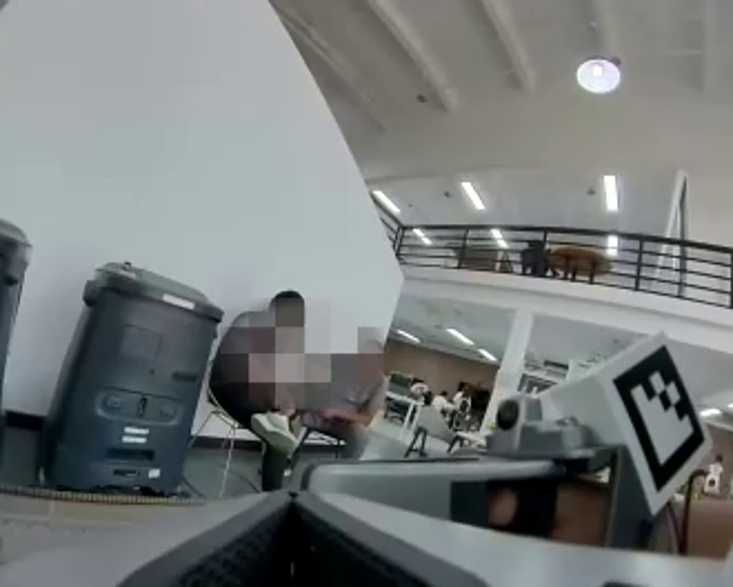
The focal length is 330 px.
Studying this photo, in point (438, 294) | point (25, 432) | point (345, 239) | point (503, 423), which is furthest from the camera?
point (438, 294)

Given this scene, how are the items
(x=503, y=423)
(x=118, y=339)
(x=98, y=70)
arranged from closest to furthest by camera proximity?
(x=503, y=423), (x=118, y=339), (x=98, y=70)

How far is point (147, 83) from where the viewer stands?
1596 mm

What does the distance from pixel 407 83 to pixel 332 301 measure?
559.7 cm

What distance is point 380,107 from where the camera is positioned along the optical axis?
7193mm

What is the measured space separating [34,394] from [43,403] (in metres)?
0.076

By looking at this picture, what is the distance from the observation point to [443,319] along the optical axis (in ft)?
23.169

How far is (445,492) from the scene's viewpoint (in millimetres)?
123

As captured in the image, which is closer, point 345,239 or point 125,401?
point 125,401

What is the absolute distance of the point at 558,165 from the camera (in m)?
5.751

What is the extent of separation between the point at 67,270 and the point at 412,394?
23.105 feet

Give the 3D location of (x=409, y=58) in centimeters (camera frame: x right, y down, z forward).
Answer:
(97.6, -435.3, 584.8)

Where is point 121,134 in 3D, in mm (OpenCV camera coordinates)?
(-1339, -972, 1520)

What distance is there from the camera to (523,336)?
4702 millimetres

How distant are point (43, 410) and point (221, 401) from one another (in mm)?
1069

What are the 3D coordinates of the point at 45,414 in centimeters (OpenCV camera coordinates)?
(-175.5, 65.3, 124.1)

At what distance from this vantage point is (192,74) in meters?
1.807

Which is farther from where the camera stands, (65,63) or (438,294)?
(438,294)

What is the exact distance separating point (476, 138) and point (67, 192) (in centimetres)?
679.7

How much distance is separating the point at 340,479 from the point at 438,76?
24.597ft

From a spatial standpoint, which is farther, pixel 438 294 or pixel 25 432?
pixel 438 294

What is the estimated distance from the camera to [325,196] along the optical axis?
2799 mm

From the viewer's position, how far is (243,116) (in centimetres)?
213.1
